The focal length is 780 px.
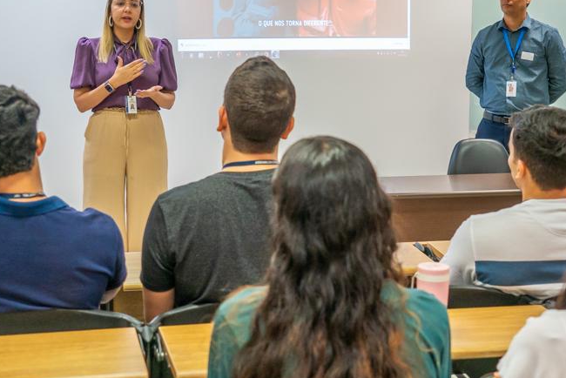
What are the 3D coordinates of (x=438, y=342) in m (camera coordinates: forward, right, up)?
(1.31, 0.26, -0.26)

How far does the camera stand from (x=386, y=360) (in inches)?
48.5

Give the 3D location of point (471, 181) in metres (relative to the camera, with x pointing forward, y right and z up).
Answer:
(3.87, 0.94, 0.04)

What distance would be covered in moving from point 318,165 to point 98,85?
10.4 ft

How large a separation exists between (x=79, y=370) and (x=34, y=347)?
0.57 ft

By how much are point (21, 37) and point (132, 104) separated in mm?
1130

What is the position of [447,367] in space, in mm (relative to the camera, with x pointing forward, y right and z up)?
(1354, 285, -309)

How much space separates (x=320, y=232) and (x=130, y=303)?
162cm

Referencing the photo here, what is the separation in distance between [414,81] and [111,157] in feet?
7.40

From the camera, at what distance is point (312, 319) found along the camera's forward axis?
1226 millimetres

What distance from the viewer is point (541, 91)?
194 inches

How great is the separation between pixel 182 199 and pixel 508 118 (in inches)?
135

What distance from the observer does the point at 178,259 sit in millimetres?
1958

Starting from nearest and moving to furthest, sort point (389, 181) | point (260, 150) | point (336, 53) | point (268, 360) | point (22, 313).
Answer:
point (268, 360) < point (22, 313) < point (260, 150) < point (389, 181) < point (336, 53)

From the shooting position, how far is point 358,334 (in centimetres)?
123

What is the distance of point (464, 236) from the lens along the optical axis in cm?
211

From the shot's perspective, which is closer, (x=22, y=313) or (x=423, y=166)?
(x=22, y=313)

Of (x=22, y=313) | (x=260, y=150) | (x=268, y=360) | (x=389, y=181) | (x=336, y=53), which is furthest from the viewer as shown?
(x=336, y=53)

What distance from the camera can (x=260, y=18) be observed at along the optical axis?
200 inches

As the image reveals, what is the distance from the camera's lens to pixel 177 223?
1.94 metres

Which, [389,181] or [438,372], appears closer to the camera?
[438,372]

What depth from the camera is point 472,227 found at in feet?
6.88
